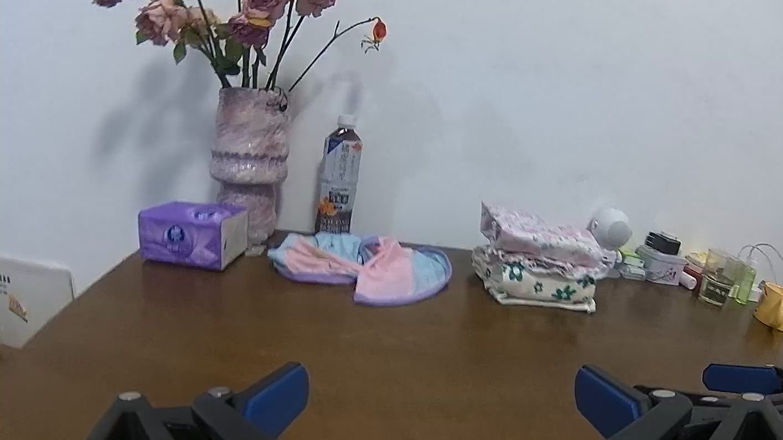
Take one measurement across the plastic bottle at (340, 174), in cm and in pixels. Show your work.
Actual size ≈ 6.4 cm
Endpoints: (319, 171), (358, 177)
Size in pixels = sqrt((358 - 319)^2 + (177 - 171)^2) = 39 px
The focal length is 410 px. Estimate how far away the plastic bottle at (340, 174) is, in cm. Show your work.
Distance from the camera = focal length * actual size / size in pixels = 410 * 6.4 / 39 = 67.3 cm
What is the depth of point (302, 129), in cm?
65.7
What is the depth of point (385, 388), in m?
0.332
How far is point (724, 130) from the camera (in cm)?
77.6
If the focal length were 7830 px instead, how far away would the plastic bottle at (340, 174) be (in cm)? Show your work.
Distance from the camera = focal length * actual size / size in pixels = 7830 * 6.4 / 39 = 1284.9 cm
